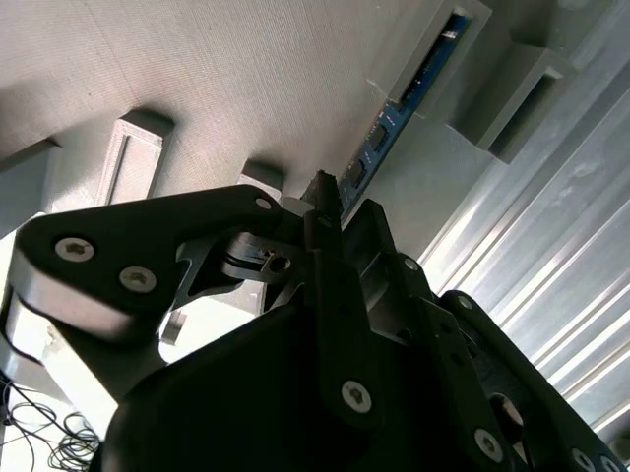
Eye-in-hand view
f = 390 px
Work out how far pixel (505,365) is from the camera's viewpoint. Use millimetres.
Approx. 102 millimeters
Work out how far pixel (316,228) is from the camera's viewpoint. Use millimetres.
Approx. 115 millimeters
Work out how far pixel (90,95) is from the camera's viewpoint. Use millimetres.
Approx. 144 millimeters
Work out how far pixel (165,445) is from the camera's viewpoint. Use millimetres.
Approx. 52 millimeters
Work out how far pixel (218,291) is from the camera's viewpoint. Use millimetres.
Approx. 119 millimeters
Work out how far pixel (468,44) is from the camera's viewpoint. Use millimetres.
Approx. 115 millimeters
Distance from pixel (468,44) to pixel (27,315) (millimetres)?
Approx. 129 millimeters
